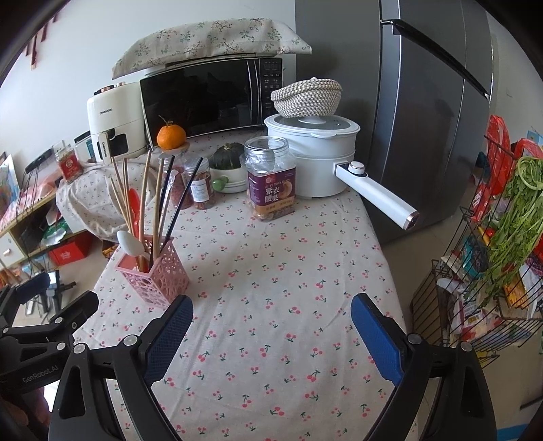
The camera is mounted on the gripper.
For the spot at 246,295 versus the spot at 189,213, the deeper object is the spot at 189,213.
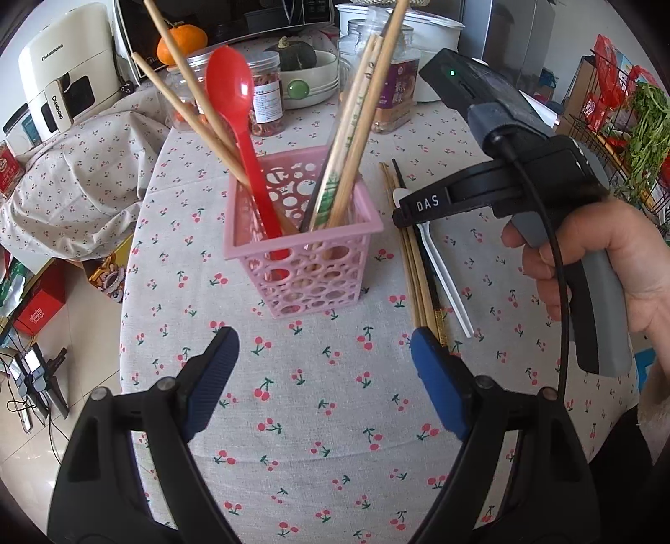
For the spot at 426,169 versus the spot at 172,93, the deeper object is the spot at 426,169.
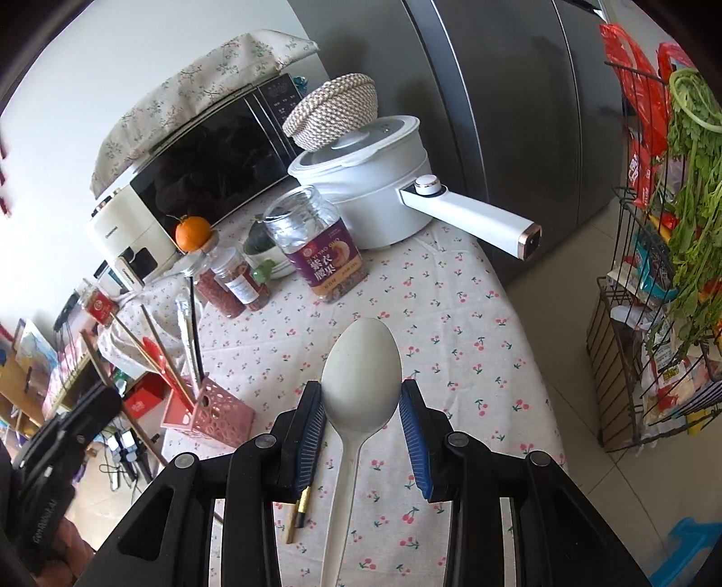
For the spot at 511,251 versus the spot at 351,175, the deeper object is the spot at 351,175.
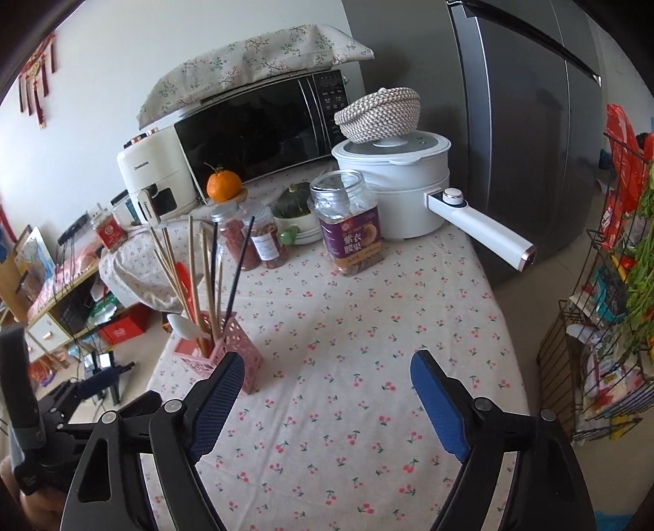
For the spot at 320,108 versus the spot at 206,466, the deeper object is the spot at 320,108.
